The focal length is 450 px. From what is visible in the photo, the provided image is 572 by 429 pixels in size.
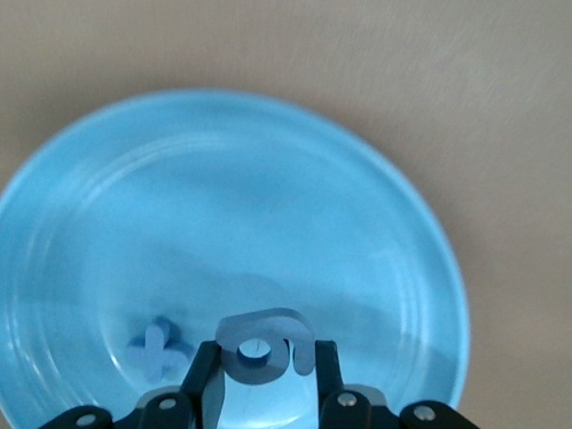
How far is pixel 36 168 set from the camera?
0.165 m

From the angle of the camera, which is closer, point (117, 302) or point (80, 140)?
point (80, 140)

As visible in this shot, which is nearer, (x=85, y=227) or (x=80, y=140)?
(x=80, y=140)

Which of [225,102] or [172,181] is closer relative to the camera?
[225,102]

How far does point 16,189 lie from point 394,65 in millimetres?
150

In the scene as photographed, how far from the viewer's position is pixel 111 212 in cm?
18.5

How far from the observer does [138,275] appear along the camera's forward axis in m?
0.192

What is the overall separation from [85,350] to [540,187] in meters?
0.205

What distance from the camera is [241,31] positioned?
169 mm

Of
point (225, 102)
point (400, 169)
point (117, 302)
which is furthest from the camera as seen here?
point (117, 302)

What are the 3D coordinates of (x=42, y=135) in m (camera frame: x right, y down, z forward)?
(-0.102, -0.033, 0.187)

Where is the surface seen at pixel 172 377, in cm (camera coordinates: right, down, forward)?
(-5.1, 7.3, 20.2)

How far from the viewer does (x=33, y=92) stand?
0.599 ft

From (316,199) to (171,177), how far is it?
0.059 meters

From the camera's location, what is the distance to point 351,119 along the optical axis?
0.566 ft

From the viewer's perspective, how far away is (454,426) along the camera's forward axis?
0.340 feet

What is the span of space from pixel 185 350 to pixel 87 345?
4.5cm

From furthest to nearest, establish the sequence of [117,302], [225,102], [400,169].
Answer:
[117,302]
[400,169]
[225,102]

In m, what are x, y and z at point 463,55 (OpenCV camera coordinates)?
(0.067, -0.060, 0.163)

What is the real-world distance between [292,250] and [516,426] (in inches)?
5.08

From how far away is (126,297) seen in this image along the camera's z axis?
0.195m

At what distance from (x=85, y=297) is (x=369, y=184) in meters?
0.131

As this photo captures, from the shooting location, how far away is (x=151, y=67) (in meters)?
0.175
